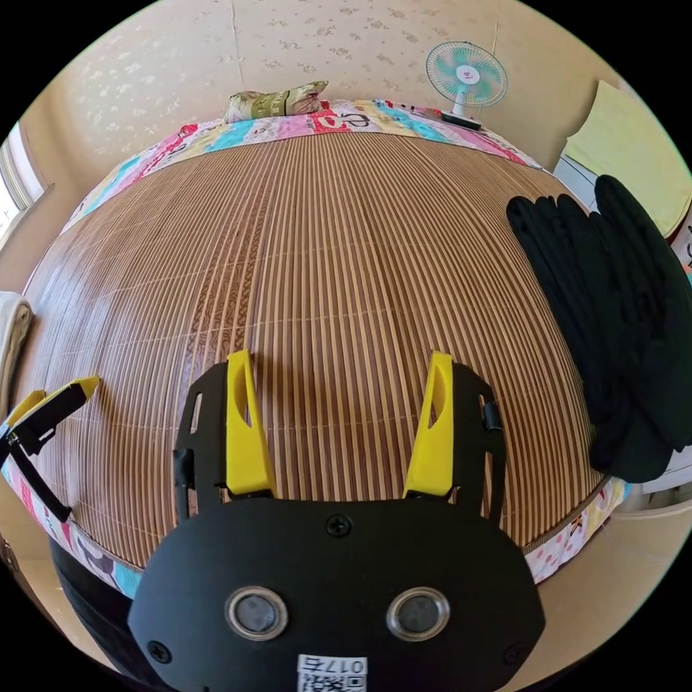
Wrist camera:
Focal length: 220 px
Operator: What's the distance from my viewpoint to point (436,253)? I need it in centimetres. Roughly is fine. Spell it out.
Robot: Twenty-four centimetres
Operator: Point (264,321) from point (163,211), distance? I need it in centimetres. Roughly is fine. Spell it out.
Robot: Thirty-eight centimetres
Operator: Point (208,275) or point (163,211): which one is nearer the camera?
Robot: Point (208,275)
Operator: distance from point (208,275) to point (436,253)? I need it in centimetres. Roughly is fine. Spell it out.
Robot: Twenty-six centimetres
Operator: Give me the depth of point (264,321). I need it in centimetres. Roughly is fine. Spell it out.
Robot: Nineteen centimetres
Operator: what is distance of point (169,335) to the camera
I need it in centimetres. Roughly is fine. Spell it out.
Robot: Eighteen centimetres
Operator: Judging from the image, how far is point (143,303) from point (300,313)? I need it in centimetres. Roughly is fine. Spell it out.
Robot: Twenty-one centimetres
